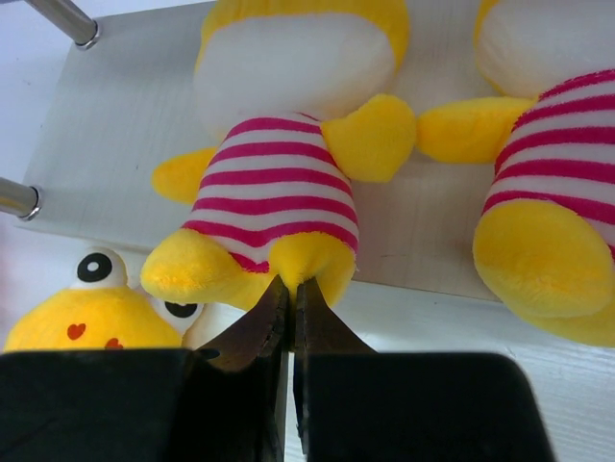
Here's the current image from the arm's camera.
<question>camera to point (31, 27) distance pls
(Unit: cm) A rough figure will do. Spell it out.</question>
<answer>forty-nine centimetres</answer>
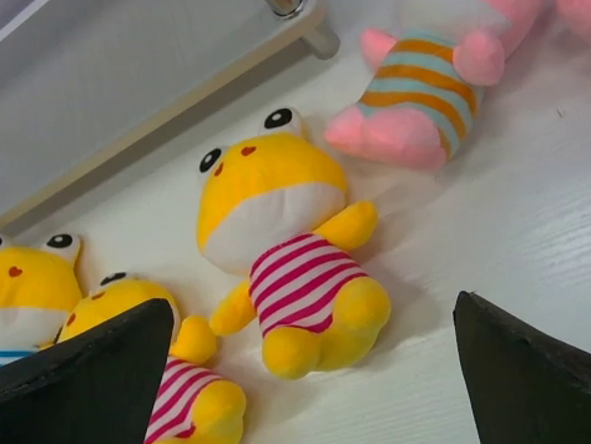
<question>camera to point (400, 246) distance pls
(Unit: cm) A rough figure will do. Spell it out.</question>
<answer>thirty-six centimetres</answer>
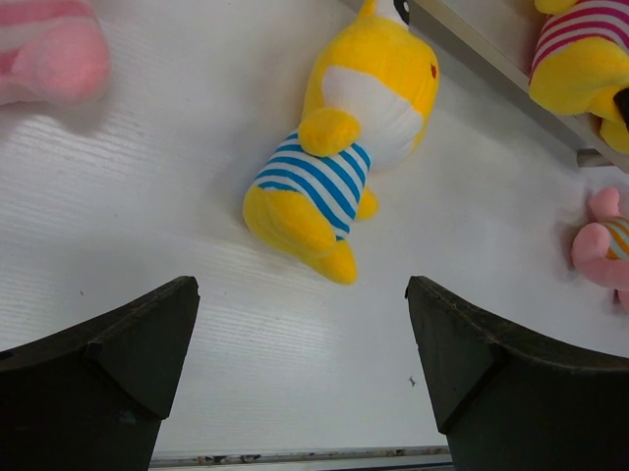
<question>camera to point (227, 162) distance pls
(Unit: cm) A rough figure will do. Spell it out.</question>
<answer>twenty-eight centimetres</answer>
